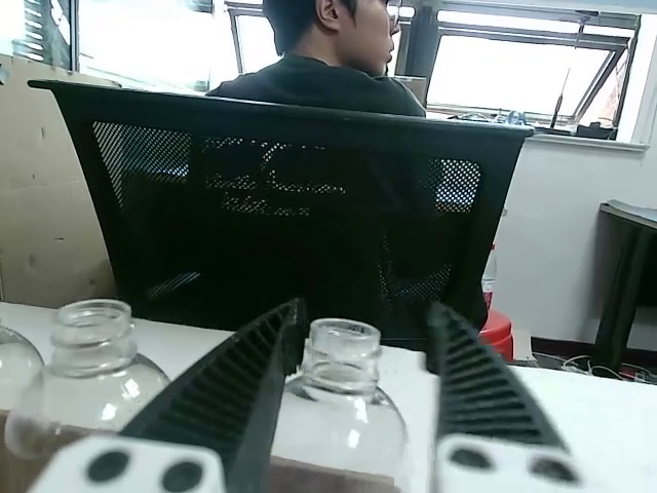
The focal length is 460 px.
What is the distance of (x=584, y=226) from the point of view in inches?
76.96

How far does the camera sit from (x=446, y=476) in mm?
70

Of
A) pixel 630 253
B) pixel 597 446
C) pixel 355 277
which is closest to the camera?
pixel 597 446

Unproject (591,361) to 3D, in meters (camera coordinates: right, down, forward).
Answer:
(1.080, 0.485, 1.977)

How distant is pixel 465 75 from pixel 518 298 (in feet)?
3.292

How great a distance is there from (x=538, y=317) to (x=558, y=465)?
2.193 m

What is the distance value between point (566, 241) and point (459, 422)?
2115 millimetres

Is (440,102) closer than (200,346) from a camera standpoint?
No

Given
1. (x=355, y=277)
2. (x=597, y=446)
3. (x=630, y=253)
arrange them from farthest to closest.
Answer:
(x=630, y=253) > (x=355, y=277) > (x=597, y=446)

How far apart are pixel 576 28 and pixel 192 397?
2.231 meters

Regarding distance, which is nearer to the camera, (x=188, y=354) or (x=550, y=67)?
(x=188, y=354)

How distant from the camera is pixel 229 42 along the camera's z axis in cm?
210.7

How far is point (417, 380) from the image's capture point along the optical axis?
335 mm

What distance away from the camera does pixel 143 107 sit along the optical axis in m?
0.427

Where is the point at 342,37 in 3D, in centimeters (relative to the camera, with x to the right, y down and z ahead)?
(0.7, -32.6, 72.3)

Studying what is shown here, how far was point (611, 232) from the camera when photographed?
6.392 ft

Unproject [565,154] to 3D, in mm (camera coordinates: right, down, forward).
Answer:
(931, -378, 1906)

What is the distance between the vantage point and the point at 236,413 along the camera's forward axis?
91 mm

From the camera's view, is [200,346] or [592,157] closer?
[200,346]

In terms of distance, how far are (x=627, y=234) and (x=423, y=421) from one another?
1.972 m

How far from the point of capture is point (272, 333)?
0.116 metres

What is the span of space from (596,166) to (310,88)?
167.5cm

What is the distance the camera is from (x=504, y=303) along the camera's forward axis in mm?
2085
